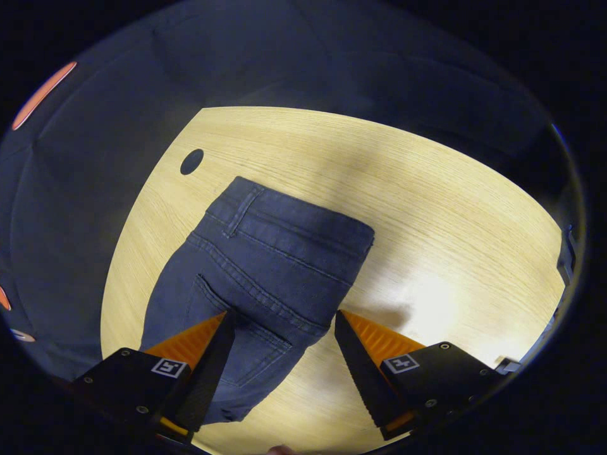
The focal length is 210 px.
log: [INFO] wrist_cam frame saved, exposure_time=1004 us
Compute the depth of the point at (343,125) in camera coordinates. Close to 23.0 cm.
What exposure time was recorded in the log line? 1004 us
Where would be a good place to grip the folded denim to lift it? By the edge of the waistband
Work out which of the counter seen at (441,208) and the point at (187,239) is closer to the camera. That's the counter seen at (441,208).
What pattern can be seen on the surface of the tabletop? It has a light wood grain pattern with fine streaks.
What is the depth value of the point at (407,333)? Approximately 13.9 cm.
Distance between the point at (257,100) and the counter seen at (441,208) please approx 36.9 cm
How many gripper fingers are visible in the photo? There are two gripper fingers visible.
